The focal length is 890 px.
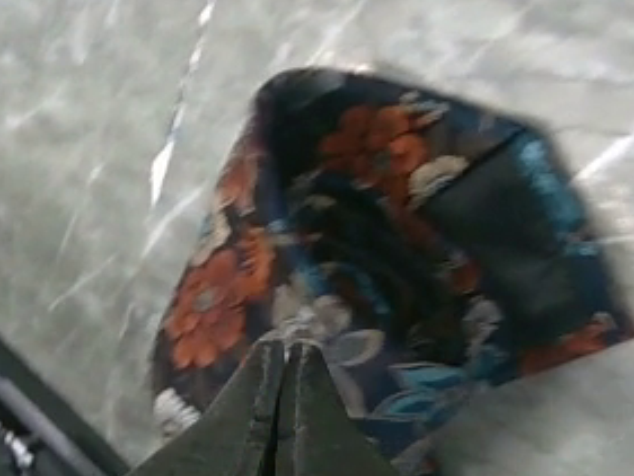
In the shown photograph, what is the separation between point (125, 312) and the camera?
32.8cm

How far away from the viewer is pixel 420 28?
236mm

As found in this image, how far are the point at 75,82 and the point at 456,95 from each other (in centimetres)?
15.6

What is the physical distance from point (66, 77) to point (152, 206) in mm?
61

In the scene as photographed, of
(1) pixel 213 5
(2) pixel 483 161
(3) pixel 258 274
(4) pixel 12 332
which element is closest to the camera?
(3) pixel 258 274

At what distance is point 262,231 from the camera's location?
0.202 meters

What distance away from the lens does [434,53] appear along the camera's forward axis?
0.235 meters

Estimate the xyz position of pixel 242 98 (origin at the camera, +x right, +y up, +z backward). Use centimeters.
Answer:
(-2.3, 4.3, -27.7)

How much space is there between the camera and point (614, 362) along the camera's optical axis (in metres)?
0.218

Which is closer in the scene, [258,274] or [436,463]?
[258,274]

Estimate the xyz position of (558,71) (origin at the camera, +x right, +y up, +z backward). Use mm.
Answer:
(58, 40, -215)

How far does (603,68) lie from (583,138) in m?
0.017

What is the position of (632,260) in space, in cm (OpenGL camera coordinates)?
(7.5, -0.5, -21.1)

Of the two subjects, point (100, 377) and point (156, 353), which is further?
point (100, 377)

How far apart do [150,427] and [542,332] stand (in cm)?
16.8

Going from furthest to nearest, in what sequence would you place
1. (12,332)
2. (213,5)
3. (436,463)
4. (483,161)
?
(12,332), (213,5), (436,463), (483,161)

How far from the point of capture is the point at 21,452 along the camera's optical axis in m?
0.383

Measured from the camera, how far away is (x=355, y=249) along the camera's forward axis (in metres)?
0.214

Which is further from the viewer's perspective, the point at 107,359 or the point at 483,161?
the point at 107,359

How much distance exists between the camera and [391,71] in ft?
0.799

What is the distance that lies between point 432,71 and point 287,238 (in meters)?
0.070

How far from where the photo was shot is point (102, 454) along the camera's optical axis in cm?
35.2

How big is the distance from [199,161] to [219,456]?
205 millimetres
